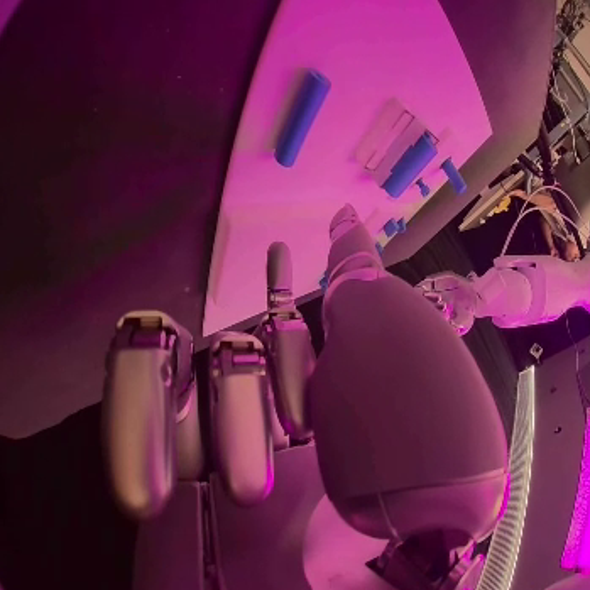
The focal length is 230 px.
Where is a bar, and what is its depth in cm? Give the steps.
Pixel: (303, 115)
Edges: (279, 163), (320, 75)
Apparent size = sqrt((320 - 279)^2 + (163 - 75)^2) = 97 px
Actual size ≈ 4.9 cm
Depth = focal length * actual size / apparent size = 230 * 4.9 / 97 = 11.6 cm
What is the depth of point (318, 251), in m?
0.31
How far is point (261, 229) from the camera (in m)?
0.20
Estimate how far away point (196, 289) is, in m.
0.22
